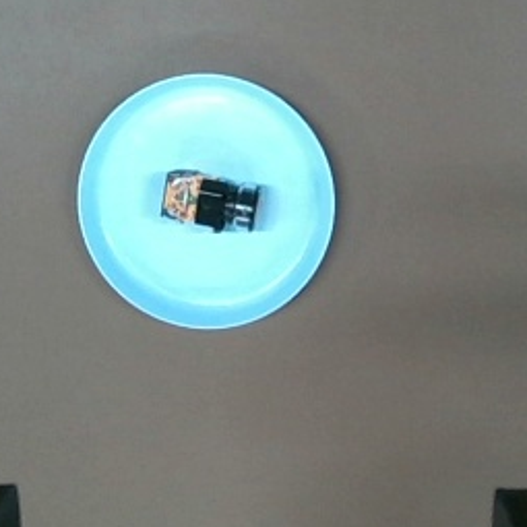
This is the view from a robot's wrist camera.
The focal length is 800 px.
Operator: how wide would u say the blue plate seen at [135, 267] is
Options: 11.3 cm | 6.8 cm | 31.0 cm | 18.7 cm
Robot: 18.7 cm
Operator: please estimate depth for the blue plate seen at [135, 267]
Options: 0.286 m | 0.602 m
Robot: 0.602 m
